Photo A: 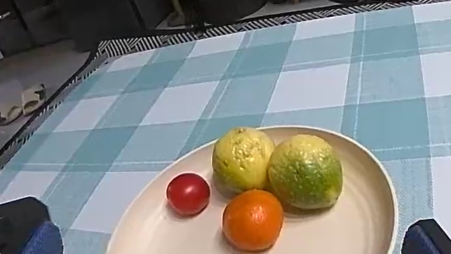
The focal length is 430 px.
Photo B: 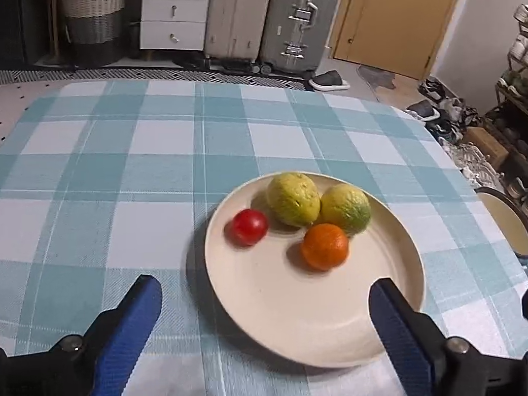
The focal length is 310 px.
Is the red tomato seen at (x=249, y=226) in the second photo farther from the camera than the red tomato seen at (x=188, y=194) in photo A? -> no
